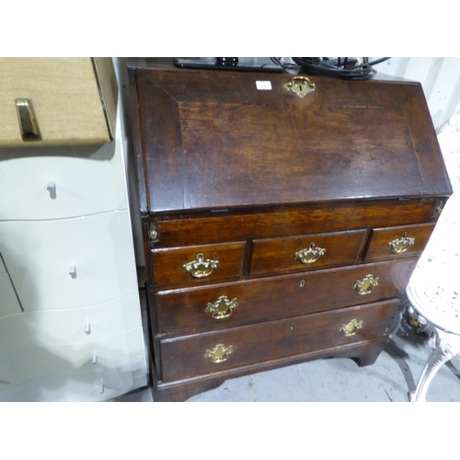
Input: Compare the depth of the long wide drawer at (279, 297) and the wooden bureau top. Which is farther? Return JSON.
Output: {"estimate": "long wide drawer"}
Input: what is distance of the oak bureau to the camera
(in metres) Return JSON.
Output: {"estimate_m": 1.15}
Input: Camera-to-spot at (403, 206) range? (in metres) Return JSON.
Output: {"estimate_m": 1.25}
